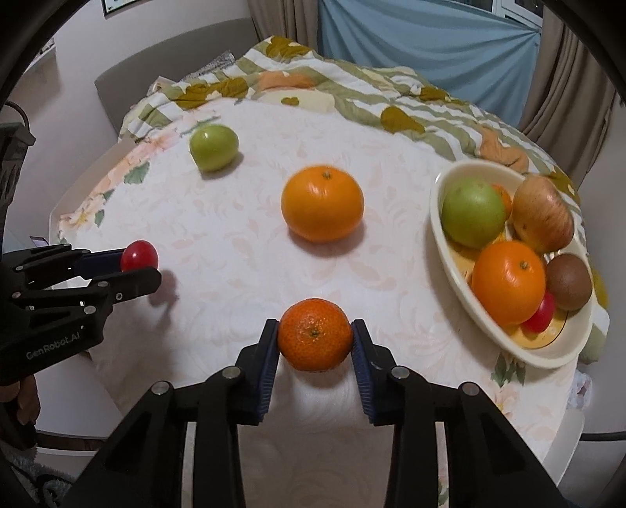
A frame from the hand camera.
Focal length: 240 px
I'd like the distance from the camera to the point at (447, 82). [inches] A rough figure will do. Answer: It's about 35 in away.
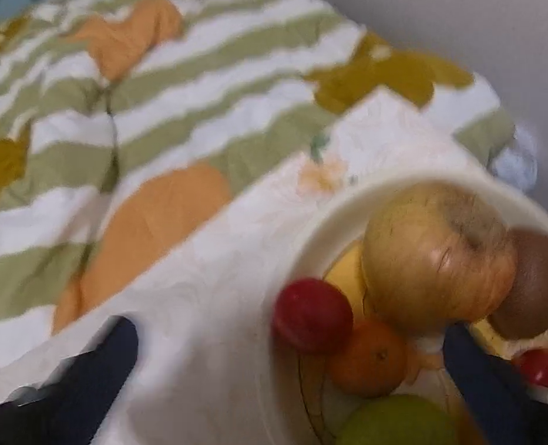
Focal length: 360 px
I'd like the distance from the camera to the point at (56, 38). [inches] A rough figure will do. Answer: It's about 22 in away.
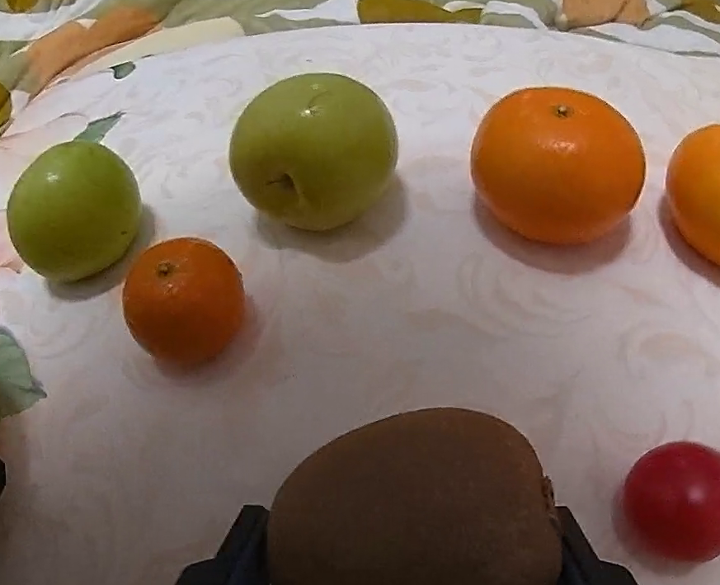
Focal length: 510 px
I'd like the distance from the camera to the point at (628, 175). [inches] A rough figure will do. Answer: It's about 5 in away.
